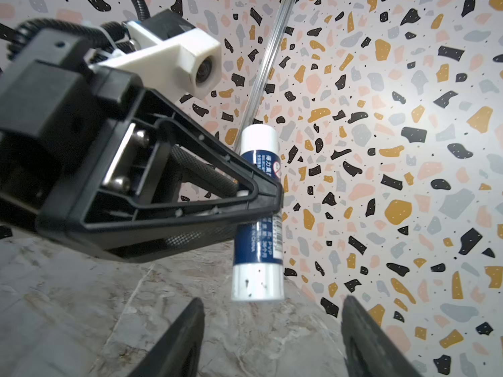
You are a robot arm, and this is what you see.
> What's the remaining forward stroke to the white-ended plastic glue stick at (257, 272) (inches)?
approx. 0.4 in
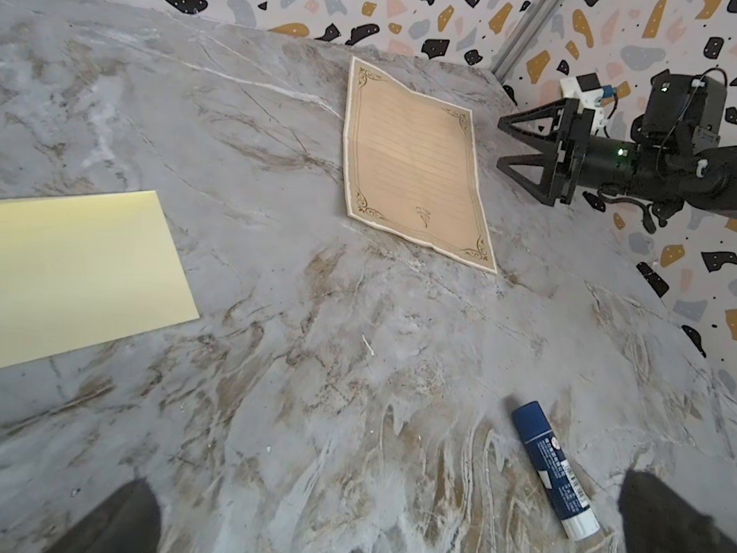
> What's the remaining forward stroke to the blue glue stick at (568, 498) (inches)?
approx. 7.0 in
